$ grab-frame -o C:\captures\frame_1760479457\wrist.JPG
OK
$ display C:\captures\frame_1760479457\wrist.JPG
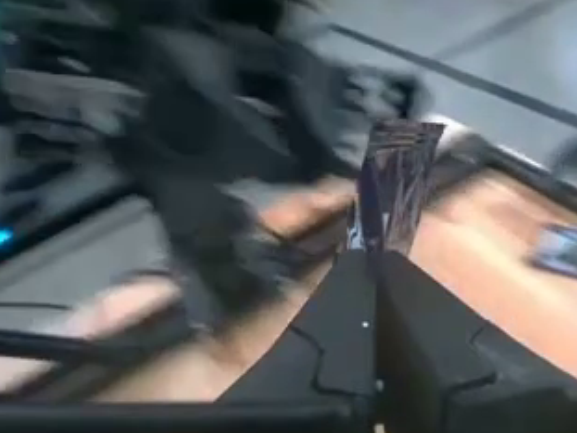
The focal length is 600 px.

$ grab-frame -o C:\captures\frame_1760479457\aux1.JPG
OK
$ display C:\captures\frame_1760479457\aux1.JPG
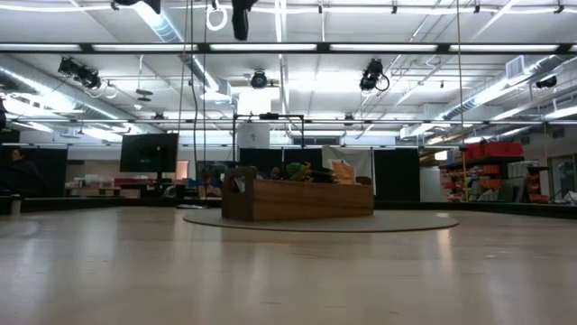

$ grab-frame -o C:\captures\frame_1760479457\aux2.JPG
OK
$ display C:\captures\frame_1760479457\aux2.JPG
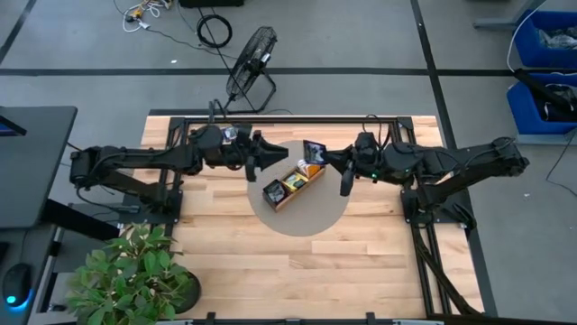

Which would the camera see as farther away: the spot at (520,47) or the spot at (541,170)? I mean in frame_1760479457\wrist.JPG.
The spot at (520,47)
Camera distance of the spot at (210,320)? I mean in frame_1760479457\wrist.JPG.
70.6 centimeters
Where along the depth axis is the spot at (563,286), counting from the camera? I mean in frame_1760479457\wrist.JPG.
57.9 centimeters
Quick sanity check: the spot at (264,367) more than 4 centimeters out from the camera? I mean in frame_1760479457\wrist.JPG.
Yes
